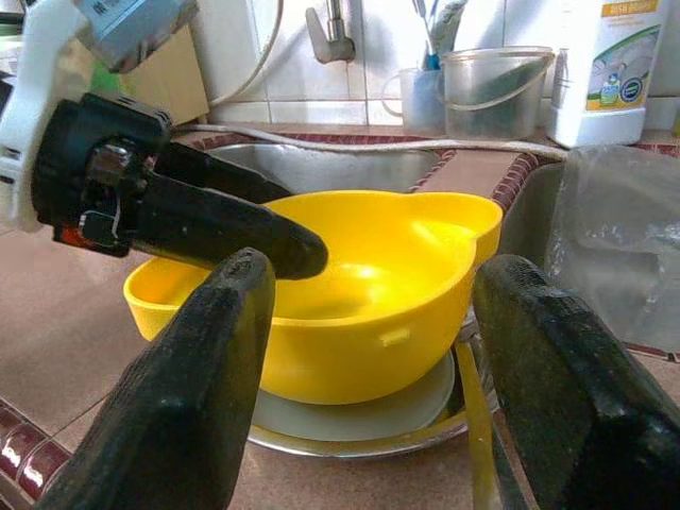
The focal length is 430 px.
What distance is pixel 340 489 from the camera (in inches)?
5.86

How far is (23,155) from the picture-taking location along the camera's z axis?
13.7 cm

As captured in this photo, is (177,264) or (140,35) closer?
(140,35)

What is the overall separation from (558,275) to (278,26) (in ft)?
1.73

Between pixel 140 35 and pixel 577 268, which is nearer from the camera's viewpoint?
pixel 140 35

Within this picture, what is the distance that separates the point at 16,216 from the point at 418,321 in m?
0.14

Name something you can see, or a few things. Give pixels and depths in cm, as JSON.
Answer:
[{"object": "metal dish", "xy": [367, 447], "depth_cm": 13.8}]

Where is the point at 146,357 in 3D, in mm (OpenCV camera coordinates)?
(-29, 17, 65)

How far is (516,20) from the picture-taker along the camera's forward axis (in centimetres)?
50.5

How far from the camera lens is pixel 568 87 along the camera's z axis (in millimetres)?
430

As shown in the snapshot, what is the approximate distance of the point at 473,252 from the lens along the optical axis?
16.1cm

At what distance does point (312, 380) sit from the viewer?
0.442ft

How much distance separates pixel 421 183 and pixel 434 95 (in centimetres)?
18.3

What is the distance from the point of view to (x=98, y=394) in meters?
0.20

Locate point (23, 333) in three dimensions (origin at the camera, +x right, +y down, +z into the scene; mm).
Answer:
(-192, 52, 259)

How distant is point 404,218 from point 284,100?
0.57 metres

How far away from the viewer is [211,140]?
0.70m

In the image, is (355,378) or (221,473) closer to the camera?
(221,473)
